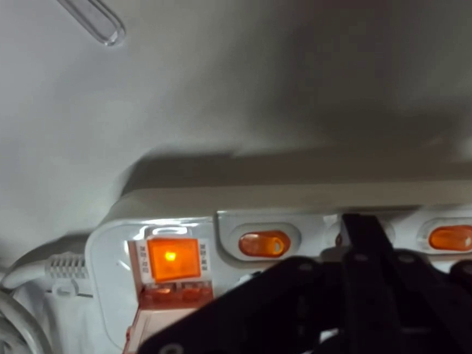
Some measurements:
Query: Cutting the photo along a vertical line between the large lit switch located at 174,259 and the small orange switch located at 265,244, which half, right or left, would the large lit switch located at 174,259 end up in?
Result: left
Query: If the large lit switch located at 174,259 were pushed sideways until it fit snugly against the small orange switch located at 265,244, which way would it travel in the photo, left or right?
Result: right
